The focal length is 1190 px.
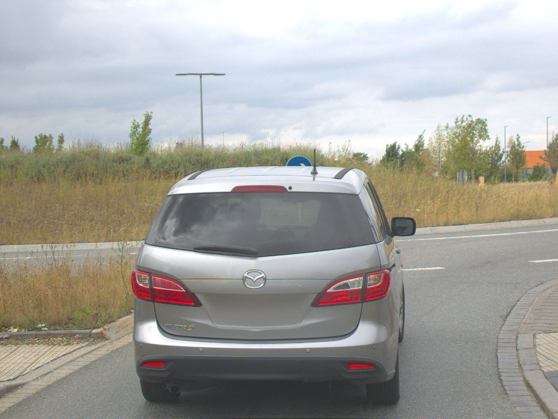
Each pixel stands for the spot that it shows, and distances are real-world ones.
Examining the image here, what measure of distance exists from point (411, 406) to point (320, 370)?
896 mm

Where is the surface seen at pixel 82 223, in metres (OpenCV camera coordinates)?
(-4.20, 0.30, 25.59)

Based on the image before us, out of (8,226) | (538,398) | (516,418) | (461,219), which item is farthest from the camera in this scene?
(461,219)

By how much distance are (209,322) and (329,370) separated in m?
0.77

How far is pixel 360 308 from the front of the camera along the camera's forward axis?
23.4ft

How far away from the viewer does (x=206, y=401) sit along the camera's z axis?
7381 millimetres

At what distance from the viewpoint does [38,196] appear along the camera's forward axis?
2795 cm

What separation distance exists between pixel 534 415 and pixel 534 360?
2.12m

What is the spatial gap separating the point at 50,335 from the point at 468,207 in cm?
1693

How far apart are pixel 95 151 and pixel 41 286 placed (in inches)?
725

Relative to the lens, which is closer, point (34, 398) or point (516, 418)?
point (516, 418)

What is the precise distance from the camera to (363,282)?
713 centimetres

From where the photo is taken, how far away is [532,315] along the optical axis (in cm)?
1266

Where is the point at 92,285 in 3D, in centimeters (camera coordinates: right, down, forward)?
(-210, 86, 1352)

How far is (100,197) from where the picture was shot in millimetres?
27492

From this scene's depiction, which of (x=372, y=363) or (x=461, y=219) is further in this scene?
(x=461, y=219)

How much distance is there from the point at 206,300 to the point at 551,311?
673 cm

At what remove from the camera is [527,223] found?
26.5 meters

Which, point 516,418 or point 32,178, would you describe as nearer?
point 516,418

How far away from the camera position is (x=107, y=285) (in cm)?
1325

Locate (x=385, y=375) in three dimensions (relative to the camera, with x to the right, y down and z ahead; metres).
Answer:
(0.64, 0.98, 7.10)

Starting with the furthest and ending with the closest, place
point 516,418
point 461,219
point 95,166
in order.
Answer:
1. point 95,166
2. point 461,219
3. point 516,418

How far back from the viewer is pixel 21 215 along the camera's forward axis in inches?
1039
